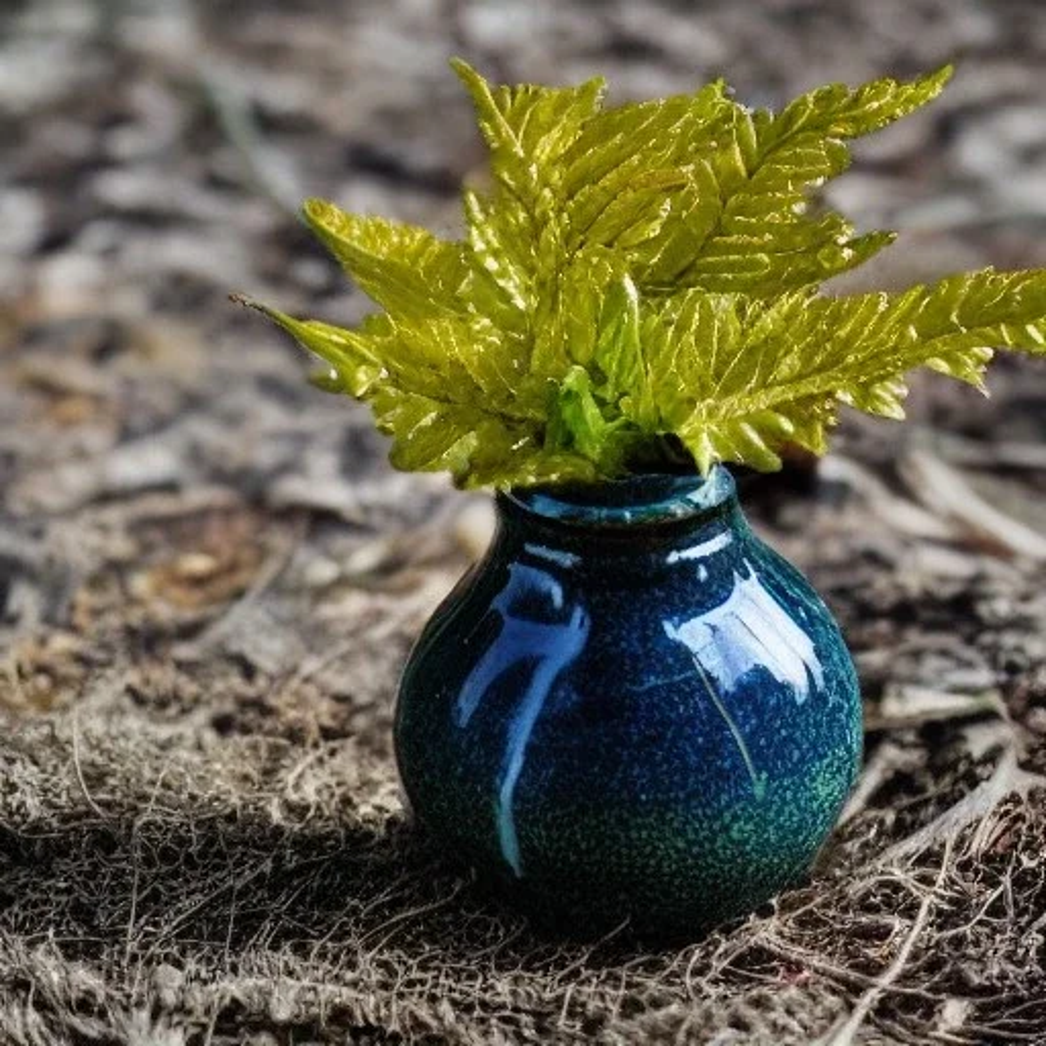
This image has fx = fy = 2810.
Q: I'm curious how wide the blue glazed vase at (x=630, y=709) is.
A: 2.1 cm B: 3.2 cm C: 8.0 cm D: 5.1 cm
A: C
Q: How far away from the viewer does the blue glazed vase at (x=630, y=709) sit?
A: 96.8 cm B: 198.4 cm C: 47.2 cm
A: C
